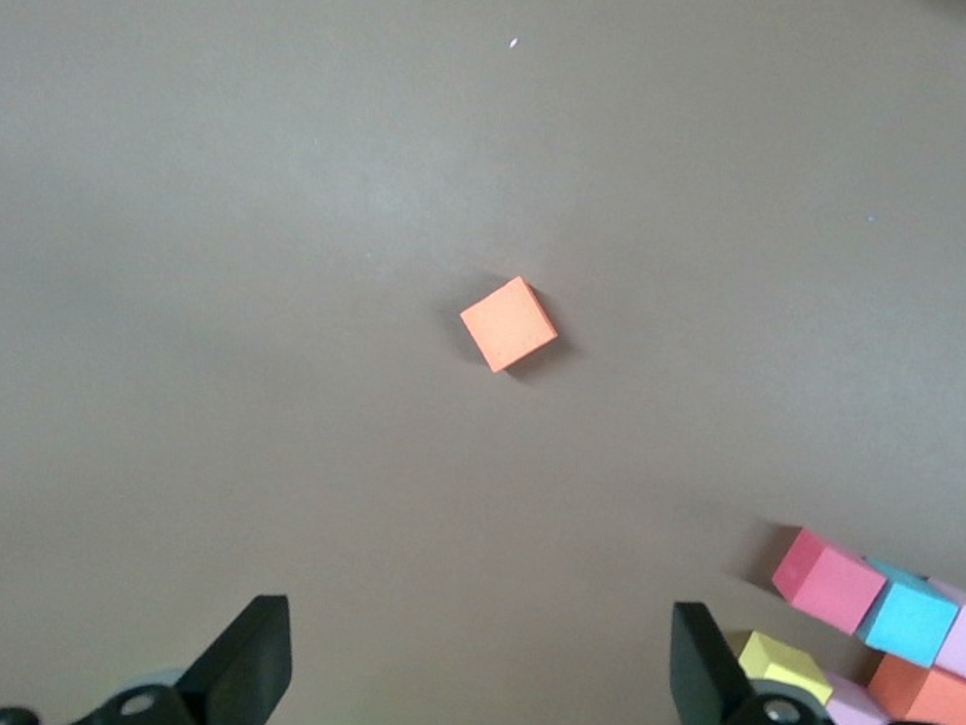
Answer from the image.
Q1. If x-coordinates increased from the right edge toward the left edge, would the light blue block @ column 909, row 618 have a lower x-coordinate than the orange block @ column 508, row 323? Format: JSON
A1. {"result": "yes"}

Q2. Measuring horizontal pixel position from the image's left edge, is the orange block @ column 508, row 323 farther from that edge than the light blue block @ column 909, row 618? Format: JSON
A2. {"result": "no"}

